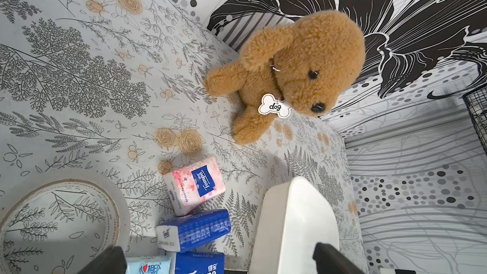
Question: Tell me whether the pink packet sits left of the fingers. Answer in JSON.
Answer: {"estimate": true}

Question: How far is it, along the gripper's heading, from the fingertips to the translucent tape roll, in centimeters? Answer in JSON.
Answer: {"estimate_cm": 6.8}

Question: Do you need to move left to be aligned with the translucent tape roll? Answer in JSON.
Answer: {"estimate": true}

Question: How far does the TCP still need to travel forward to reach the level of the pink packet, in centimeters? Answer in JSON.
Answer: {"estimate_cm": 14.7}

